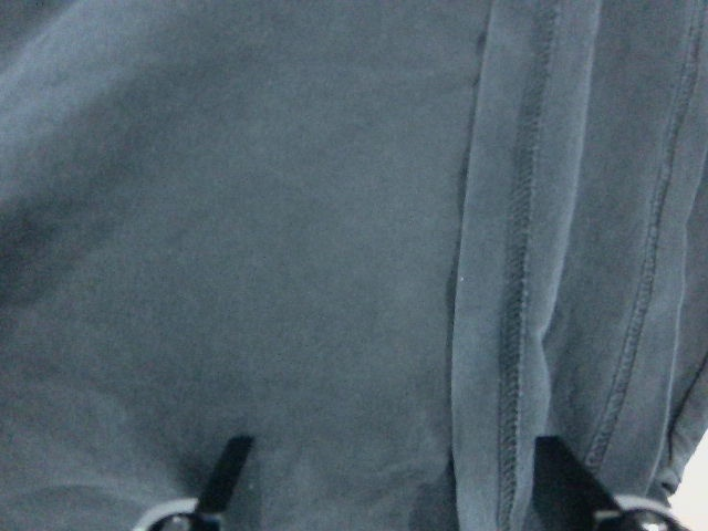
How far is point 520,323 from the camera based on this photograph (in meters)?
0.175

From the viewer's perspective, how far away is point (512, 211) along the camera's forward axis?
182mm

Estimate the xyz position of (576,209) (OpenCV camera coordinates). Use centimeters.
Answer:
(8.2, -2.0, 19.0)

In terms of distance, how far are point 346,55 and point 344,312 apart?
0.088 metres

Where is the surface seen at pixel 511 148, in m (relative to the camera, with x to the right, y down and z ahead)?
(0.057, -0.042, 0.187)

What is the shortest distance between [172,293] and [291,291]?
37 mm

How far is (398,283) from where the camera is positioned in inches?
6.87

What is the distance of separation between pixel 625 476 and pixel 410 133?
0.143 meters

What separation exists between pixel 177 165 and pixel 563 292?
5.58 inches

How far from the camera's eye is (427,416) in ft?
0.563

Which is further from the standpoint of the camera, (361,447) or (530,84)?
(530,84)

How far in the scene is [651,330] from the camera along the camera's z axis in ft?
0.607

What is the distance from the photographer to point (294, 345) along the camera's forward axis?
0.544 feet

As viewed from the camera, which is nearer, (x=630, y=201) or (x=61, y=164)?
(x=61, y=164)

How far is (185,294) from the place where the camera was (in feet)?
0.528

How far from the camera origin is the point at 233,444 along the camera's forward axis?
0.139 m

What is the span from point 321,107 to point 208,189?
0.047 meters

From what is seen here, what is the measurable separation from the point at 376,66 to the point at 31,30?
11.1 cm

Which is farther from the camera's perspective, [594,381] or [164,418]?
[594,381]

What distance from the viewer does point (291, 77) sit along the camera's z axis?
174 millimetres

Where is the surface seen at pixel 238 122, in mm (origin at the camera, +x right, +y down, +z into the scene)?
(-39, -47, 170)
